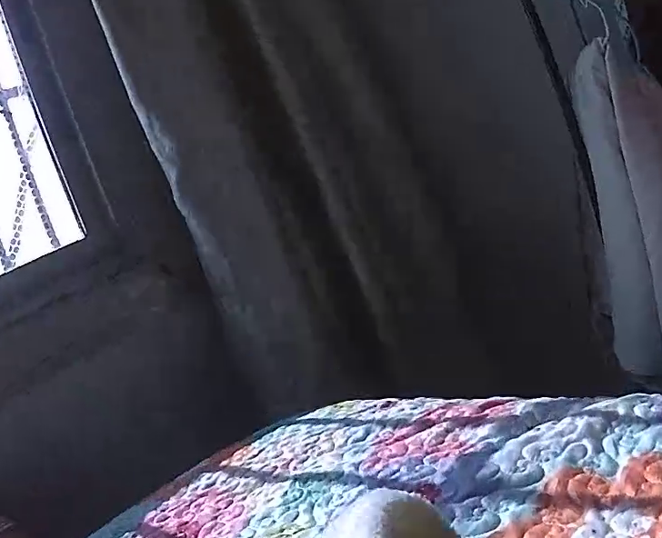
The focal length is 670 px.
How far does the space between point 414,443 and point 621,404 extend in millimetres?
205

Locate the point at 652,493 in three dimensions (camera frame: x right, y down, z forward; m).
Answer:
(0.228, 0.148, 0.417)

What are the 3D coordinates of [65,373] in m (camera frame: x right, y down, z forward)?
(-0.444, 0.162, 1.058)

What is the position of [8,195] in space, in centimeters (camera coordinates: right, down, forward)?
(-65.0, -17.5, 127.2)

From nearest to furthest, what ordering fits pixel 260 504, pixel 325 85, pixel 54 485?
pixel 260 504, pixel 54 485, pixel 325 85

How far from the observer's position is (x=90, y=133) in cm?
119.3

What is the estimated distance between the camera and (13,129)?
129.4 cm

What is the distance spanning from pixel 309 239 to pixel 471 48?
1.466 ft

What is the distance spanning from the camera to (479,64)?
1.135m

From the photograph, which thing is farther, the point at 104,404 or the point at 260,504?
the point at 104,404

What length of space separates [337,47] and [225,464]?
77.9cm

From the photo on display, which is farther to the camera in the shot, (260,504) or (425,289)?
(425,289)

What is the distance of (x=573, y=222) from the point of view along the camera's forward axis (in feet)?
3.512

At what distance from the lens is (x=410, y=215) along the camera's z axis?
3.894 ft

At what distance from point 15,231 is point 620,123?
1105 millimetres

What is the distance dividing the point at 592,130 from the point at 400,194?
19.10 inches

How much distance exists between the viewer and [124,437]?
1.081 meters

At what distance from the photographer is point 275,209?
3.563 feet

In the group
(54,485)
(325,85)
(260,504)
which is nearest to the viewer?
(260,504)

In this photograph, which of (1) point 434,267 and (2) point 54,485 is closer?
(2) point 54,485

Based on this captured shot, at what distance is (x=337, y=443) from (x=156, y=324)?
570mm

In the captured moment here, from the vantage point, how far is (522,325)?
3.861ft

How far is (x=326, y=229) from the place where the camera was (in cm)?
112.5
